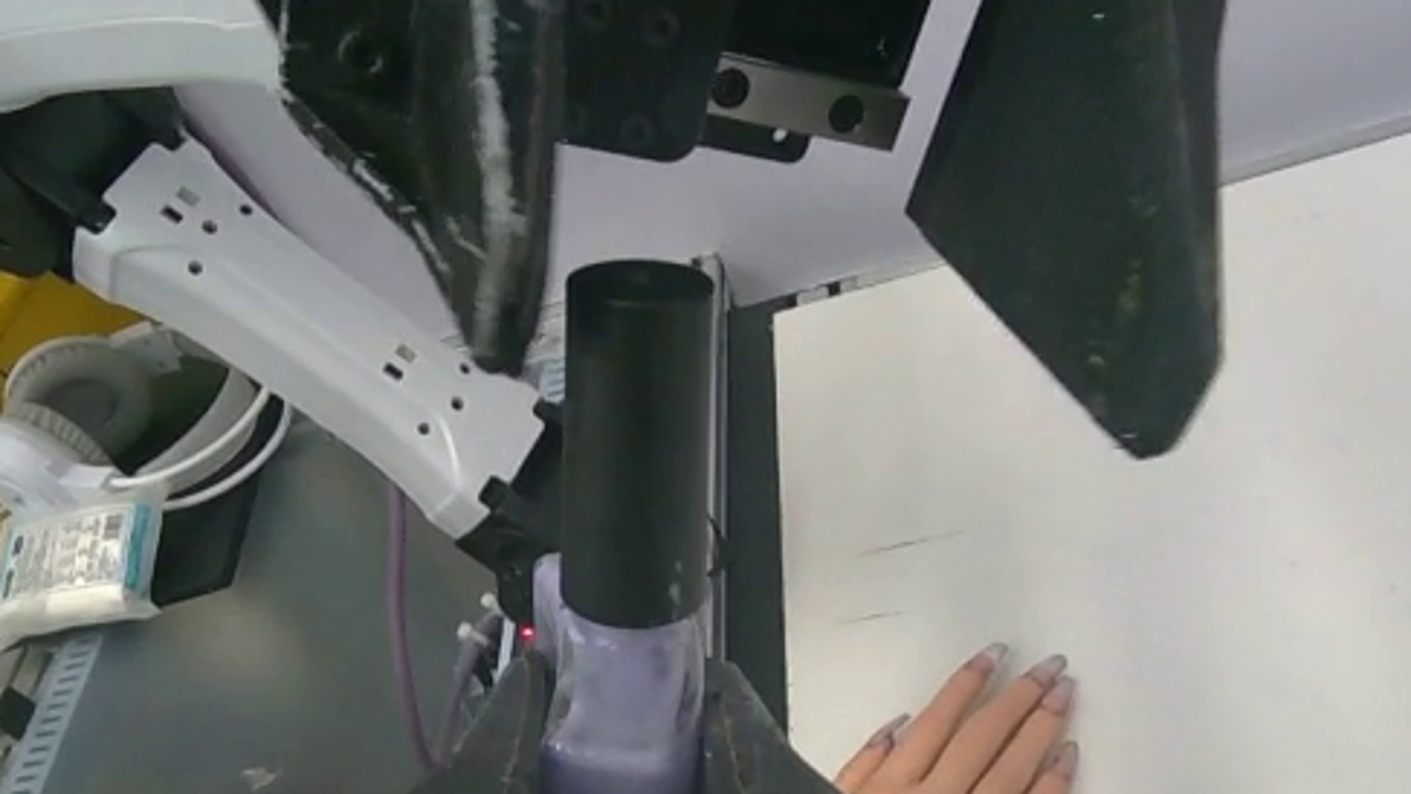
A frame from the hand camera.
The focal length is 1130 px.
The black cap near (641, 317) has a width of 14 mm.
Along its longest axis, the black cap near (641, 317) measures 35 mm.
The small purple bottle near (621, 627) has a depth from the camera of 114 mm.
